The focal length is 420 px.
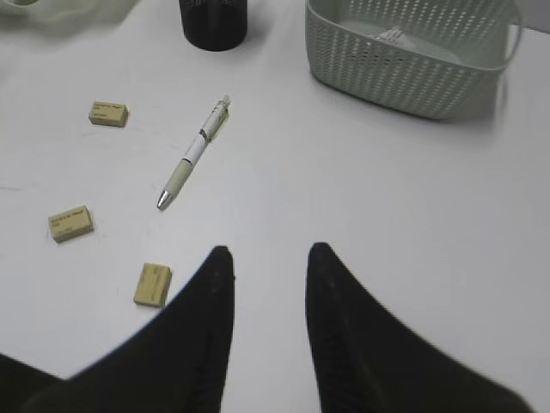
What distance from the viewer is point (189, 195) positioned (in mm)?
379

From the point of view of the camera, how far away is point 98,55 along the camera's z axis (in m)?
0.455

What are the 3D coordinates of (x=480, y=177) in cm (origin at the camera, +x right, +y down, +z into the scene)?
(19.8, -1.3, 41.2)

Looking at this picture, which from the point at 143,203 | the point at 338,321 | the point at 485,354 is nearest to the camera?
the point at 338,321

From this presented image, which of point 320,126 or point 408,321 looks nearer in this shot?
point 408,321

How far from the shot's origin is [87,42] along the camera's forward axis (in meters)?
0.463

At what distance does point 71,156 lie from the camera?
0.390m

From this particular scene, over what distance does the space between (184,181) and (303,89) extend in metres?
0.166

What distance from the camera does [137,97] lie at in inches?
16.93

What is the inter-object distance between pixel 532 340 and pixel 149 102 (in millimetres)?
402

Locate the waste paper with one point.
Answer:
(391,37)

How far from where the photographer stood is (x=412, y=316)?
0.340 metres

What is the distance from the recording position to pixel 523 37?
1.722 feet

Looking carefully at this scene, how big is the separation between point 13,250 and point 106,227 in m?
0.073

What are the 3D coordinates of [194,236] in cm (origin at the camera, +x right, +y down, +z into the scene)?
(-7.0, 3.9, 36.1)

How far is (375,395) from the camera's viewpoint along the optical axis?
57mm

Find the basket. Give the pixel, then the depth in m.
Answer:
[403, 60], 0.384 m

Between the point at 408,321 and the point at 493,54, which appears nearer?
the point at 408,321

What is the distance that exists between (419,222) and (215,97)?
23.7 centimetres

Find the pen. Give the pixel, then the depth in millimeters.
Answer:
(192, 153), 394 millimeters
